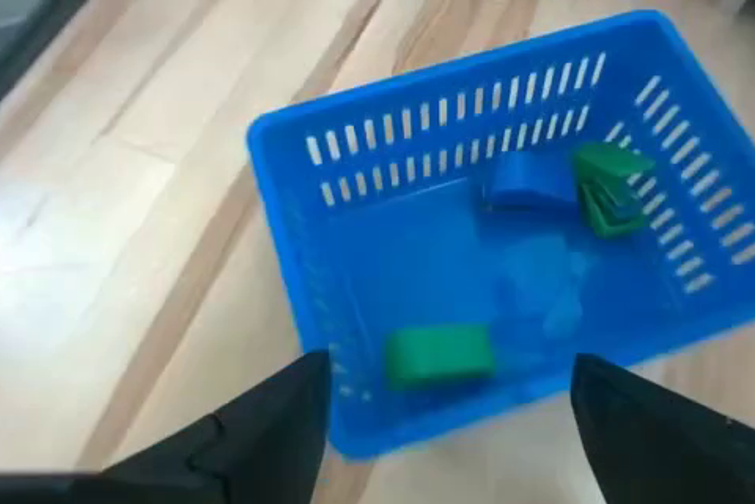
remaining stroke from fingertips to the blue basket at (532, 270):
10 cm
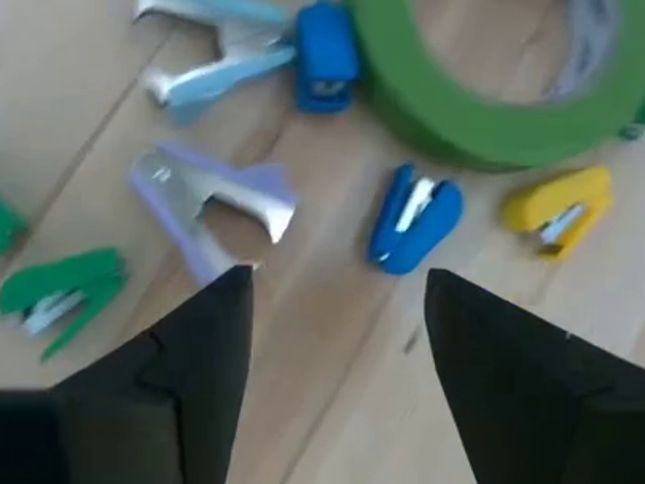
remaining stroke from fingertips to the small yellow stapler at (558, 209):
8 cm
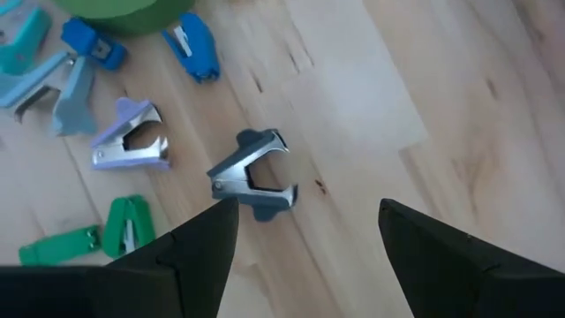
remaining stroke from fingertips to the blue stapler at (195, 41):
9 cm
